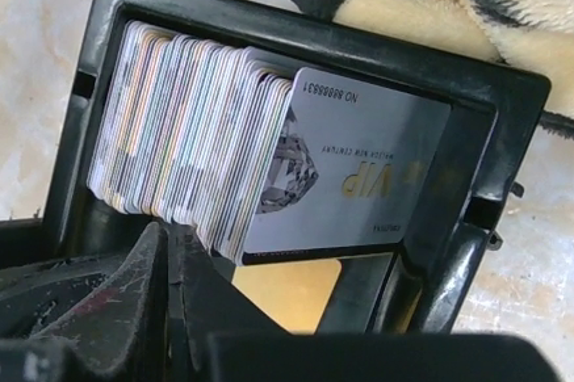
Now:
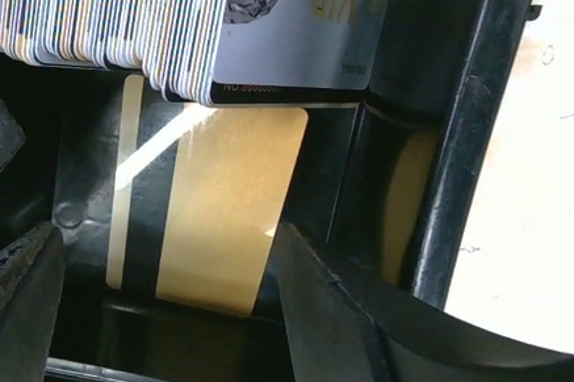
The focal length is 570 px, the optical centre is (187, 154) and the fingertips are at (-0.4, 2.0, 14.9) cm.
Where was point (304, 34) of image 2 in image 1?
[331, 211]
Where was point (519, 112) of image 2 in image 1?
[573, 266]
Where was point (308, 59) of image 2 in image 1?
[334, 228]
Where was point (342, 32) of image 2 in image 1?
[372, 203]
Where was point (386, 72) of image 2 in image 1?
[414, 232]
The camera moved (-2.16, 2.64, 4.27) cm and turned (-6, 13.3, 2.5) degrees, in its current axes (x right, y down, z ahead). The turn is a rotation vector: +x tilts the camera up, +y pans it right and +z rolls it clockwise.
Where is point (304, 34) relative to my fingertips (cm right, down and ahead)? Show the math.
Match in image 1: (331, 211)
Lens distortion: small
With the camera's turn undone = (331, 211) rotated by (6, -13.3, -2.5) degrees = (196, 147)
Shift in y = 147 − 34 = 113 px
Pixels from centre = 147 − 154 = -7 px
Depth = (focal length × move down − pixels from centre × move ahead) ÷ shift = (570 × 2.64 − (-7) × 4.27) ÷ 113 = (1504.8 − (-29.89)) ÷ 113 = 1534.69 ÷ 113 = 13.6 cm
Right of the camera = (x − centre x) × depth ÷ focal length = (304 − 187) × 13.6 ÷ 570 = 2.8 cm
Down from the camera = (y − centre y) × depth ÷ focal length = (34 − 154) × 13.6 ÷ 570 = -2.9 cm
From the fingertips = (right, down, depth) − fingertips = (2.8, -2.9, 13.6) − (-0.4, 2.0, 14.9) = (3.2, -4.9, -1.3) cm
Would closing now pinch that exact spot? no
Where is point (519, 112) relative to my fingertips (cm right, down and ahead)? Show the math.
Match in image 1: (573, 266)
Lens distortion: small
With the camera's turn undone = (573, 266) rotated by (6, -13.3, -2.5) degrees = (403, 184)
Shift in x = 403 − 519 = -116 px
Pixels from centre = 403 − 187 = 216 px
Depth = (focal length × move right − pixels from centre × move ahead) ÷ shift = (570 × (-2.16) − 216 × 4.27) ÷ (-116) = (-1231.2 − 922.32) ÷ (-116) = -2153.52 ÷ (-116) = 18.6 cm
Right of the camera = (x − centre x) × depth ÷ focal length = (519 − 187) × 18.6 ÷ 570 = 10.8 cm
Down from the camera = (y − centre y) × depth ÷ focal length = (112 − 154) × 18.6 ÷ 570 = -1.4 cm
From the fingertips = (right, down, depth) − fingertips = (10.8, -1.4, 18.6) − (-0.4, 2.0, 14.9) = (11.2, -3.4, 3.7) cm
Would closing now pinch that exact spot? no
